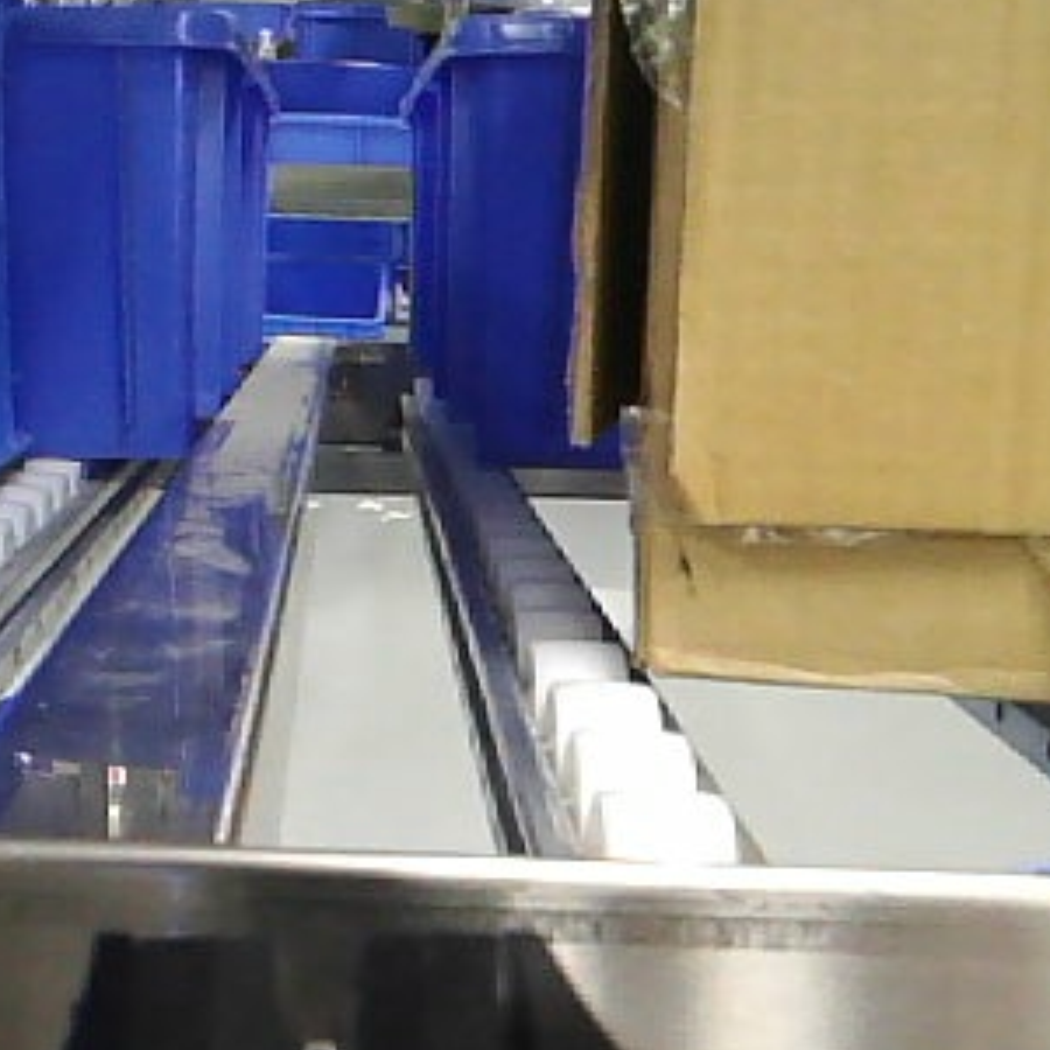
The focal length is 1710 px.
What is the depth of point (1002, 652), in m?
0.368
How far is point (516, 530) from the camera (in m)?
0.568
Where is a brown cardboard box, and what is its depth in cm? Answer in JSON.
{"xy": [1023, 229], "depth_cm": 33.4}
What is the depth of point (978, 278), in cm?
33.6
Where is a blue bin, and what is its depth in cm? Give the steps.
Location: (502, 85)
Opposite edges: (487, 17), (521, 464)
Span in the image = sqrt((521 - 487)^2 + (464 - 17)^2) = 448 px
True span: about 17.2 cm
Depth = focal length * true span / span in the image = 1710 * 17.2 / 448 = 65.7 cm
